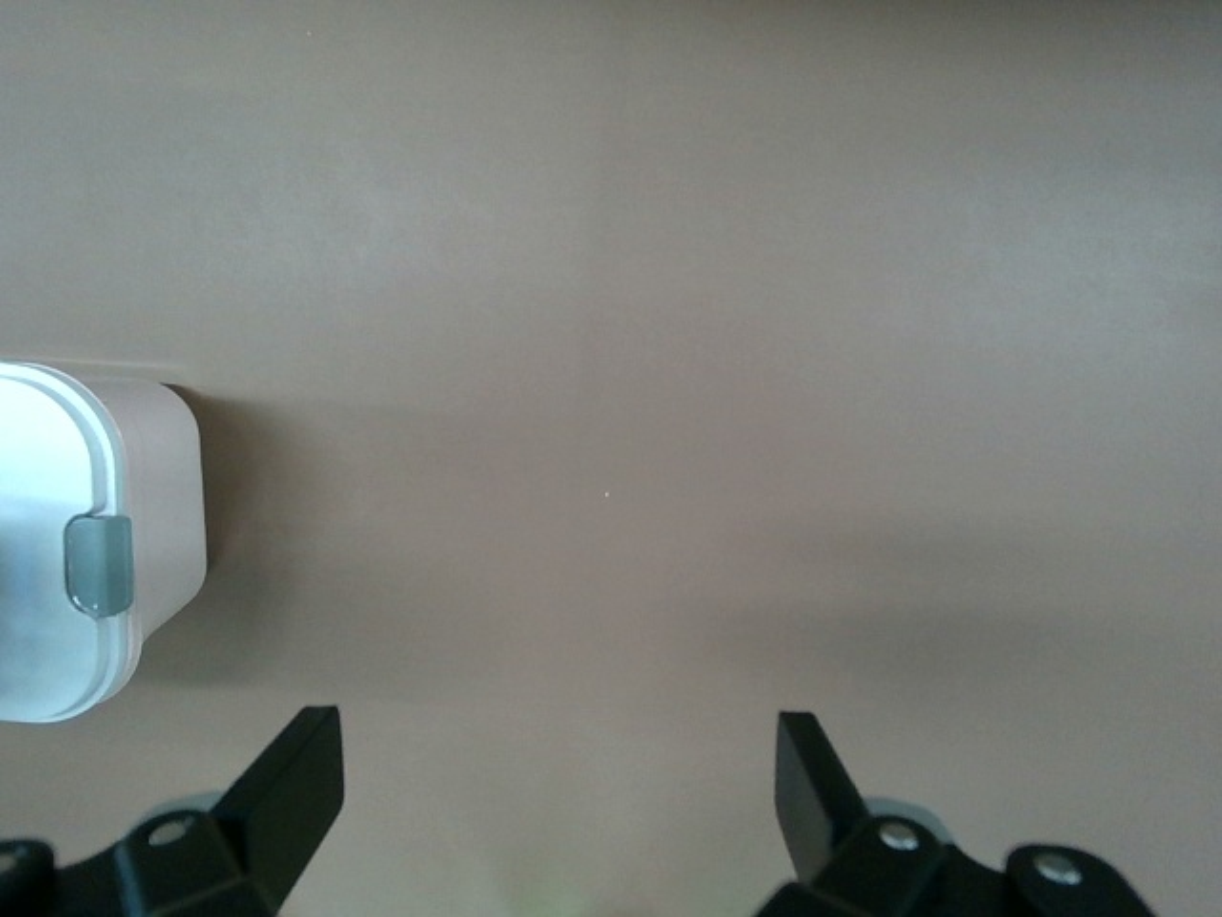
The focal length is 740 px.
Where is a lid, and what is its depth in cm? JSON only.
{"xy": [69, 639], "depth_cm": 47.2}
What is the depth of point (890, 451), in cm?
59.9
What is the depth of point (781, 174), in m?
0.56
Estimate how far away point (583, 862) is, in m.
0.66
